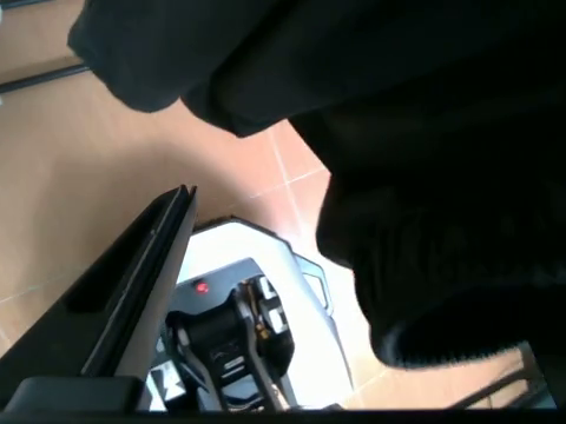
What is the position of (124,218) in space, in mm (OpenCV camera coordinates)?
(-412, 16, 1037)

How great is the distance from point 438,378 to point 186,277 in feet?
3.957

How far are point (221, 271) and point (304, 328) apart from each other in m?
0.249

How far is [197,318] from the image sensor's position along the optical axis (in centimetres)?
92.6

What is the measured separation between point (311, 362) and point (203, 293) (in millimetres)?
324

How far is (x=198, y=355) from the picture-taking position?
92.1 centimetres

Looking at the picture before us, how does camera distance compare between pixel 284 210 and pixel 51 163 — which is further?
pixel 284 210

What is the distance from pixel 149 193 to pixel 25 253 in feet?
1.054

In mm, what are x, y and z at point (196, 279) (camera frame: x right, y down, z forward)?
(-192, 150, 879)

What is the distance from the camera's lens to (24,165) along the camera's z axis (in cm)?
95.5

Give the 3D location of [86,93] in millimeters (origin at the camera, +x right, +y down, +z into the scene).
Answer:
(-479, -291, 974)

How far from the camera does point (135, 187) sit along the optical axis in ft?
3.407

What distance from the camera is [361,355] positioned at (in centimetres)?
140.9

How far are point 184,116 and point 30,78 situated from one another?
1.143ft

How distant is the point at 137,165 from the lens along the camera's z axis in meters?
1.034

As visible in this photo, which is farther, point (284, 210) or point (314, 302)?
point (284, 210)

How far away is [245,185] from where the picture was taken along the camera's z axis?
1134 millimetres

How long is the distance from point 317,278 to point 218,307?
0.257 m

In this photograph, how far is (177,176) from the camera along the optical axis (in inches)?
42.03

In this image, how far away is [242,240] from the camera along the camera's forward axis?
881 millimetres
